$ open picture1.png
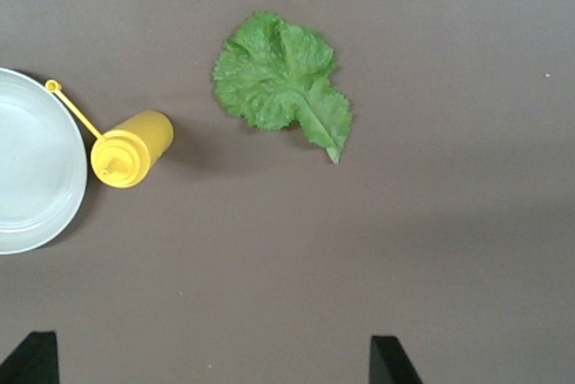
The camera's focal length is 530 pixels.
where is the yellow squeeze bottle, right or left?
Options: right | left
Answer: left
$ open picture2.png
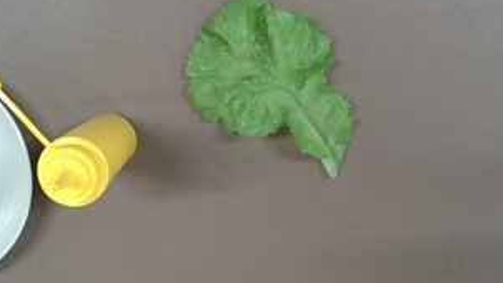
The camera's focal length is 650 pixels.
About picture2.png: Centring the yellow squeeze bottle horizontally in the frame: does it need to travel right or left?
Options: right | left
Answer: right
